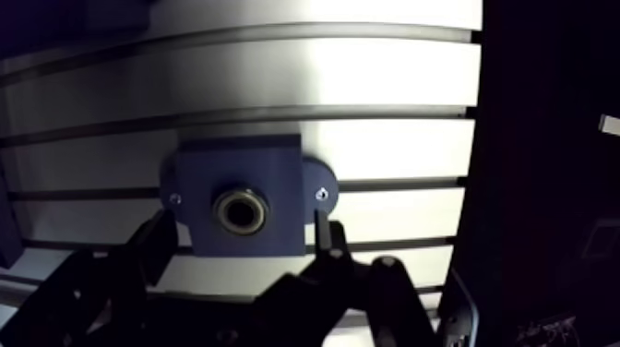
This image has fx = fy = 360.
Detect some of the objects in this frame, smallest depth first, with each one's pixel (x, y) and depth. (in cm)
blue mounting block: [255, 196], 20.1 cm
metal ring bushing: [242, 211], 20.8 cm

